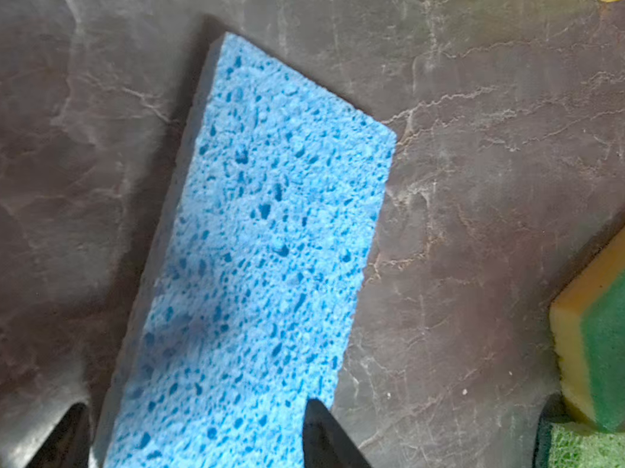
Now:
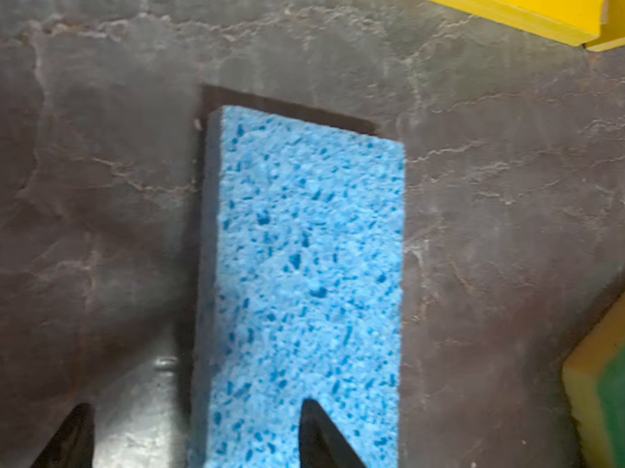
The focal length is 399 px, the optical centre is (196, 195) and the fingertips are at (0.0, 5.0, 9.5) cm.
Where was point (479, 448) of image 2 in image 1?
[471, 377]
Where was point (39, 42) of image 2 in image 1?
out of view
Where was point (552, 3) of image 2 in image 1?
out of view
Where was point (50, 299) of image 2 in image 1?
[85, 224]
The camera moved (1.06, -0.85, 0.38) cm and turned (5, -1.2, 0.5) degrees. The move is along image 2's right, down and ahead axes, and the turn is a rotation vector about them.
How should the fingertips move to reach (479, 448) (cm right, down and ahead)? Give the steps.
In image 1: (471, 377)
Lens distortion: small, but non-square pixels can throw off triangulation
Depth by eye ≈ 17.9 cm
Right of the camera ≈ 12.7 cm
Down from the camera ≈ 10.7 cm
From the fingertips = (right, down, depth) - fingertips = (12.7, 10.7, 17.9) - (0.0, 5.0, 9.5) = (12.7, 5.7, 8.4) cm
Would closing now pinch that exact spot? no
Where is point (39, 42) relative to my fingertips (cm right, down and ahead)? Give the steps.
In image 1: out of view, so can't triangulate
Depth by eye ≈ 10.9 cm
Right of the camera ≈ -4.3 cm
Down from the camera ≈ -3.9 cm
From the fingertips = (right, down, depth) - fingertips = (-4.3, -3.9, 10.9) - (0.0, 5.0, 9.5) = (-4.3, -8.9, 1.4) cm
Would closing now pinch that exact spot? no
